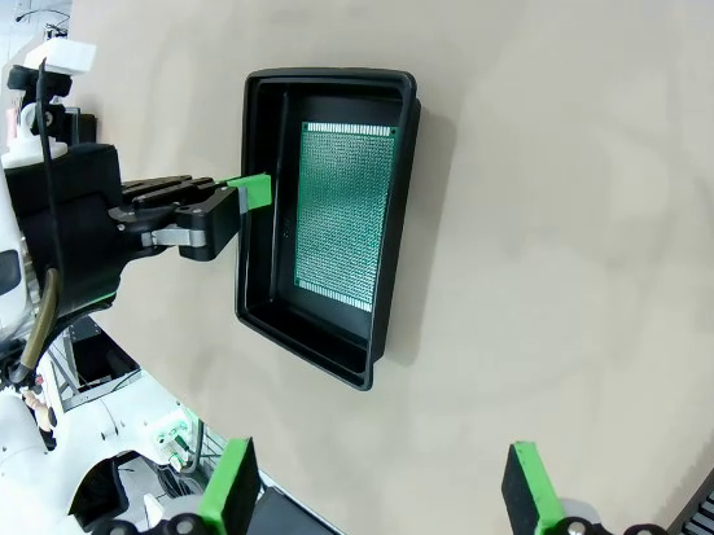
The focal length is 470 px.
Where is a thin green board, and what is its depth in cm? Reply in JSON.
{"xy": [346, 159], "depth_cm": 28.4}
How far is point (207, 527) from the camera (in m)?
0.093
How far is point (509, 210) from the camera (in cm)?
23.2
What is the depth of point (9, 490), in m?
0.548
